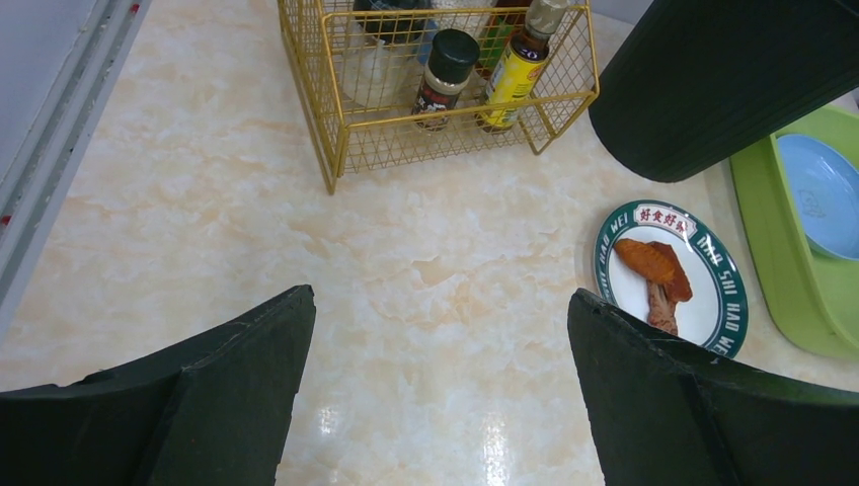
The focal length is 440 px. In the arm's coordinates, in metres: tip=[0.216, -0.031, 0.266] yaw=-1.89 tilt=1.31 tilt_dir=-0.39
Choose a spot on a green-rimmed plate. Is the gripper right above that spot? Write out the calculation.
Green-rimmed plate: pixel (645, 220)
Where the gripper would land: (356, 387)
Gap right in the picture ~ 0.323 m
Gap up in the picture ~ 0.198 m
Picture right, in the arm's axes = (cos(yaw), sin(yaw)) = (cos(-1.89), sin(-1.89)) = (-0.314, -0.949)
Picture up, in the arm's axes = (-sin(yaw), cos(yaw)) = (0.949, -0.314)
Move = gap right * picture right + gap up * picture up = 0.323 * (-0.314, -0.949) + 0.198 * (0.949, -0.314) = (0.086, -0.369) m
New position = tip + move = (0.216, -0.031) + (0.086, -0.369) = (0.302, -0.400) m
Distance to move = sqrt(0.086**2 + (-0.369)**2) = 0.379 m
Lined up (within 0.02 m)? 0.379 >= 0.02, so no
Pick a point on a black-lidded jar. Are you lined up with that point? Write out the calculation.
Black-lidded jar: pixel (455, 55)
Where the gripper would land: (356, 387)
Gap right in the picture ~ 0.044 m
Gap up in the picture ~ 0.245 m
Picture right, in the arm's axes = (cos(yaw), sin(yaw)) = (cos(-1.89), sin(-1.89)) = (-0.314, -0.949)
Picture up, in the arm's axes = (-sin(yaw), cos(yaw)) = (0.949, -0.314)
Move = gap right * picture right + gap up * picture up = 0.044 * (-0.314, -0.949) + 0.245 * (0.949, -0.314) = (0.219, -0.119) m
New position = tip + move = (0.216, -0.031) + (0.219, -0.119) = (0.435, -0.150) m
Distance to move = sqrt(0.219**2 + (-0.119)**2) = 0.249 m
Lined up (within 0.02 m)? 0.249 >= 0.02, so no
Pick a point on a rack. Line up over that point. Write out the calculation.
Rack: pixel (386, 144)
Where the gripper would land: (356, 387)
Gap right in the picture ~ 0.011 m
Gap up in the picture ~ 0.251 m
Picture right, in the arm's axes = (cos(yaw), sin(yaw)) = (cos(-1.89), sin(-1.89)) = (-0.314, -0.949)
Picture up, in the arm's axes = (-sin(yaw), cos(yaw)) = (0.949, -0.314)
Move = gap right * picture right + gap up * picture up = 0.011 * (-0.314, -0.949) + 0.251 * (0.949, -0.314) = (0.235, -0.089) m
New position = tip + move = (0.216, -0.031) + (0.235, -0.089) = (0.451, -0.120) m
Distance to move = sqrt(0.235**2 + (-0.089)**2) = 0.251 m
Lined up before the move (within 0.02 m)? 0.251 >= 0.02, so no
